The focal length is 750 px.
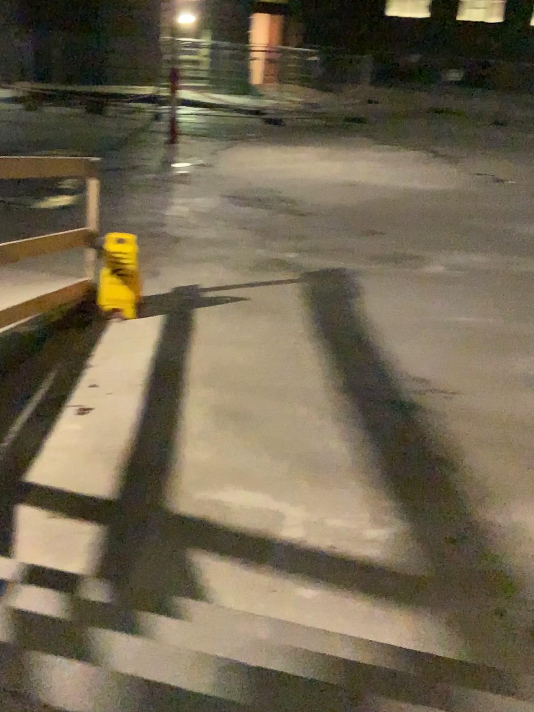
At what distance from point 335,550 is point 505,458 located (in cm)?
136

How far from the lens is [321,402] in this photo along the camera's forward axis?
4.78 m

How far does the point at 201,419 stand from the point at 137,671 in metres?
2.52

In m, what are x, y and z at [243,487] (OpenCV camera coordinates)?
(-0.12, 0.68, 3.92)

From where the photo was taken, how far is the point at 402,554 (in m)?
3.50

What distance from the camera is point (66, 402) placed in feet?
15.0

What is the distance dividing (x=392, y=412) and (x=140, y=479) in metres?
1.68

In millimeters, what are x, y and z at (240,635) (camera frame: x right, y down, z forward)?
(-91, 937, 2563)

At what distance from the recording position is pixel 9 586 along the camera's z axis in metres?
2.62

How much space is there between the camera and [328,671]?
7.61 ft

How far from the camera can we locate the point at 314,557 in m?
3.43

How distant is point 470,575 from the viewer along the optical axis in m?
3.39

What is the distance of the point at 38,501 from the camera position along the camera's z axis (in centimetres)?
364

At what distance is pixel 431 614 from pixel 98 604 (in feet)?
4.49

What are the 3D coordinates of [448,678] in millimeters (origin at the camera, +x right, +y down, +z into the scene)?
(589, 1043, 2494)

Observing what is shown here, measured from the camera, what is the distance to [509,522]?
3.78 meters
